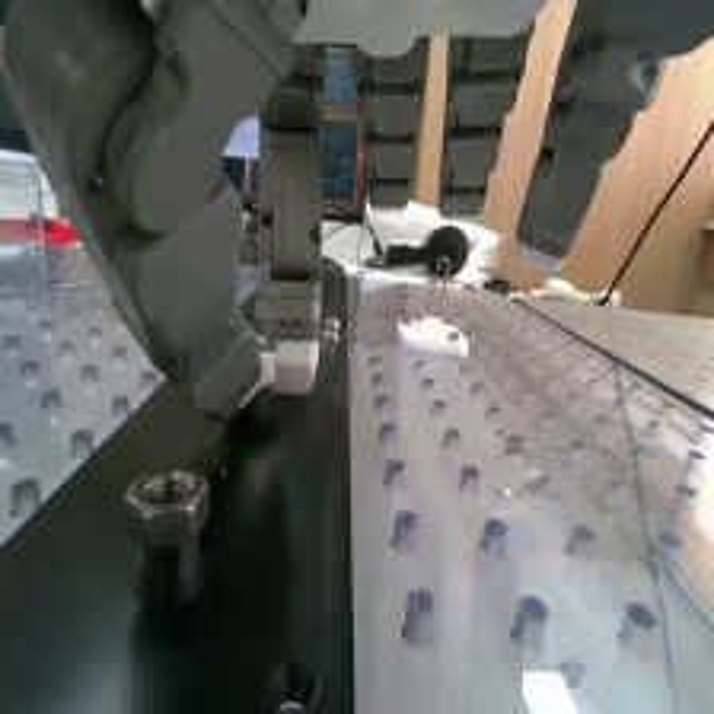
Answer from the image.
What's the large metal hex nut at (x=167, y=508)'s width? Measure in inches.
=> 0.5 inches
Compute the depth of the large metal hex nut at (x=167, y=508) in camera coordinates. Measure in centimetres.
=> 7.3 centimetres
